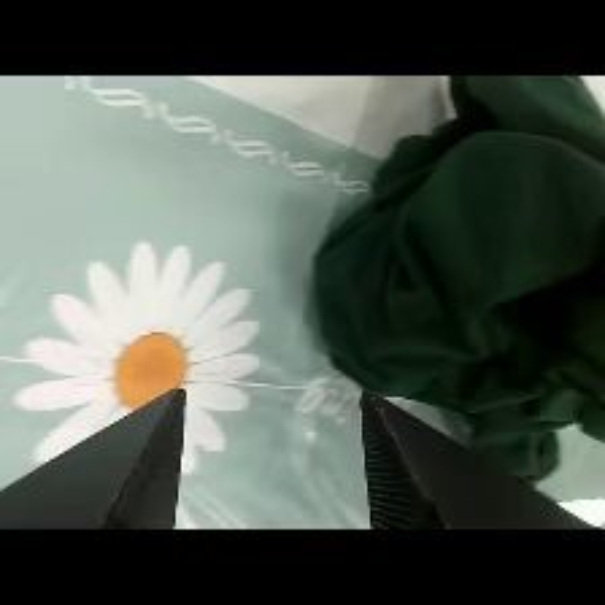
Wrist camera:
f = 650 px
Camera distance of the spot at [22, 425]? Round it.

28 cm.

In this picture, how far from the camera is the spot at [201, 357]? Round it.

32 cm.

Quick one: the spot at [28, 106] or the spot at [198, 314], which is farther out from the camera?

The spot at [198, 314].

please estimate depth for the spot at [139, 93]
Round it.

28 cm.

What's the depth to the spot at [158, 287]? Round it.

30 cm.

